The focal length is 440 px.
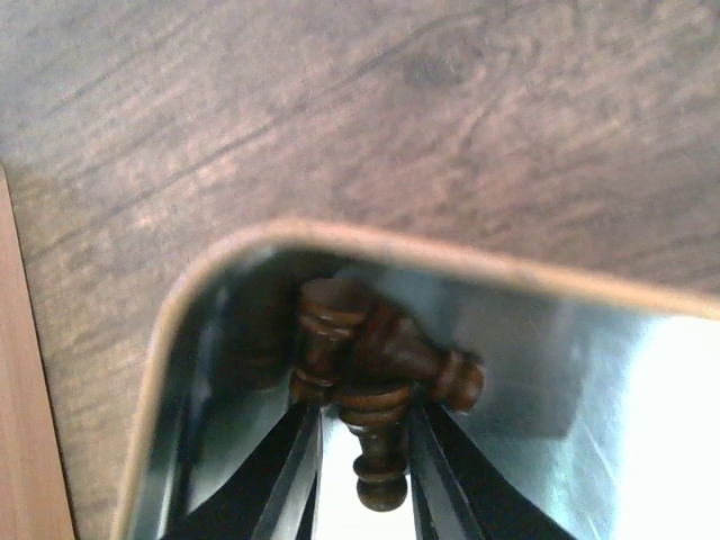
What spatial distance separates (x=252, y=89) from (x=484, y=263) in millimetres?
75

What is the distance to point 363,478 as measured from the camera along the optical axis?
0.096m

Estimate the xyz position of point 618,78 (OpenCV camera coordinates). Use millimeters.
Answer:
(55, -41, 92)

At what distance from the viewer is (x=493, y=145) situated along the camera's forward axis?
0.325ft

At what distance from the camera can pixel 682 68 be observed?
0.089 meters

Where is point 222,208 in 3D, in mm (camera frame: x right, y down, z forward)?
(-36, -16, 118)

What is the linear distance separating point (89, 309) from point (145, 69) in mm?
73

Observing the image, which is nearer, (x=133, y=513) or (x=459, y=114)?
(x=459, y=114)

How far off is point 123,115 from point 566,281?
0.128 meters

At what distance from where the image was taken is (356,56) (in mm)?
108

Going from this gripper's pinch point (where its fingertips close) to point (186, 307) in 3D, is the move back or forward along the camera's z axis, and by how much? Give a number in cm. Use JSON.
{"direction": "forward", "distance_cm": 2.5}

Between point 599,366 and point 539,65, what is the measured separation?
0.217ft

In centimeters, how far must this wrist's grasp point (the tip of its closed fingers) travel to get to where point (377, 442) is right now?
0.4

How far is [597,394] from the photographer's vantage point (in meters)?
0.089

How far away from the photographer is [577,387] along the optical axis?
90 millimetres

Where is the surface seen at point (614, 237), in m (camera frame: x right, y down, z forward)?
(0.054, -0.007, 0.092)

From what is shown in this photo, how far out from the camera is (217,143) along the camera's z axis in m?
0.119

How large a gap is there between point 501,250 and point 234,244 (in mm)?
67

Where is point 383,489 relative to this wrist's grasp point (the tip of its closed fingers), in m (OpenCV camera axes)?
(0.004, 0.015, 0.002)

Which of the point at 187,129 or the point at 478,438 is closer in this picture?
the point at 478,438

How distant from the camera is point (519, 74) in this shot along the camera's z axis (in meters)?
0.098

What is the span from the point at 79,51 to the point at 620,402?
0.567ft

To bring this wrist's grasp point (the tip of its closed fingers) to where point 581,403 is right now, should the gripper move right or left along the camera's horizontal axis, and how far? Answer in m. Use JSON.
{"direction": "right", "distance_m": 0.045}

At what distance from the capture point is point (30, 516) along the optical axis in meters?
0.118
